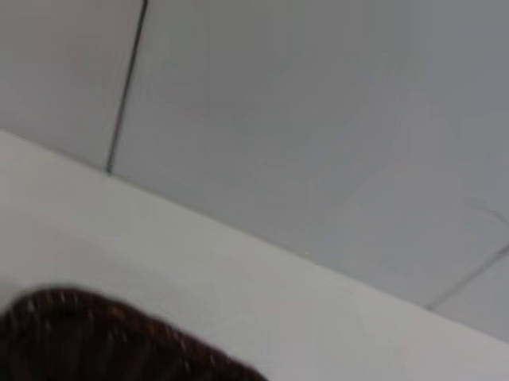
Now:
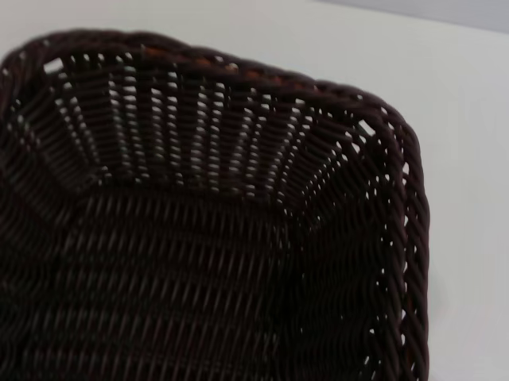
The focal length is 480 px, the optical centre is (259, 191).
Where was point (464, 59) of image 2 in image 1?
[344, 305]
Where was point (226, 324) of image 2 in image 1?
out of view
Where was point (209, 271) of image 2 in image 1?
out of view
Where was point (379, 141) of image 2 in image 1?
out of view
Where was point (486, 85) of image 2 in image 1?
[356, 332]
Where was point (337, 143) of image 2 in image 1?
out of view
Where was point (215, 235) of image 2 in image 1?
out of view
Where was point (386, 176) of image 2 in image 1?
out of view
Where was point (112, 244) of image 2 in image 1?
out of view
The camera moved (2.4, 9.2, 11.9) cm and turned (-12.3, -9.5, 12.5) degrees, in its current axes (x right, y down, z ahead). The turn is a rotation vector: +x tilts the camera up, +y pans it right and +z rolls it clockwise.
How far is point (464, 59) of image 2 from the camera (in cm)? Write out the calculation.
In image 1: (344, 305)
Lens distortion: small
Corrected for the turn = (344, 305) rotated by (12.3, 9.5, -12.5) degrees = (438, 173)
Parallax in y = 173 - 59 = 114 px
Pixels from centre = 173 - 191 = -18 px
Depth = (focal length * move down - pixels from centre * move ahead) / parallax = (480 * 9.2 - (-18) * 11.9) / 114 = (4416 - (-214.2)) / 114 = 4630.2 / 114 = 40.6 cm
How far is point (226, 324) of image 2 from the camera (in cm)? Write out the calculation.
In image 1: out of view, so can't triangulate
Estimated depth ~ 26.7 cm
